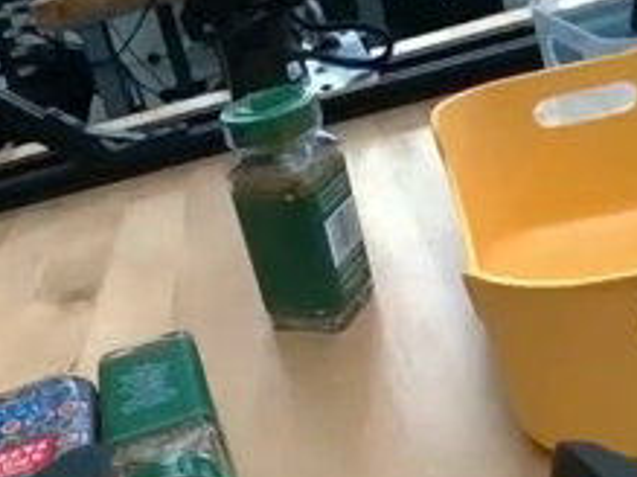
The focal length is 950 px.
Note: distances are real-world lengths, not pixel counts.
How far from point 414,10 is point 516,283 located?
1.957 metres

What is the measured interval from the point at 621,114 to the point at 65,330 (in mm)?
318

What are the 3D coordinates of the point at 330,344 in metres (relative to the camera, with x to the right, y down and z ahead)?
(0.005, 0.051, 0.446)

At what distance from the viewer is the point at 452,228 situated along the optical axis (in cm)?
52.8

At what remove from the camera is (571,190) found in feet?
1.550

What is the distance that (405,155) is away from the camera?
0.644m

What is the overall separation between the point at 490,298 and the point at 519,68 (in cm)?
48.6

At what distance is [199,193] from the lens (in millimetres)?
683

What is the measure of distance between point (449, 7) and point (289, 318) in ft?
6.144

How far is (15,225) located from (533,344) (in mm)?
531

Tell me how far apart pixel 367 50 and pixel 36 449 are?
0.528 meters

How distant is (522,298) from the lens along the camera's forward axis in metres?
0.289

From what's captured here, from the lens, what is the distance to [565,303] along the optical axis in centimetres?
28.5

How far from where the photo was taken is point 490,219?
1.553ft

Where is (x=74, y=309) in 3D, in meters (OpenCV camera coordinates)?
(-0.148, 0.043, 0.560)

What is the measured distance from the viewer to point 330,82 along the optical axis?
759 millimetres

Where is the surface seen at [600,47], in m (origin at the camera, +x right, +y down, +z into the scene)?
(0.138, -0.093, 0.488)

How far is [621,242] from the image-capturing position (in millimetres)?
458
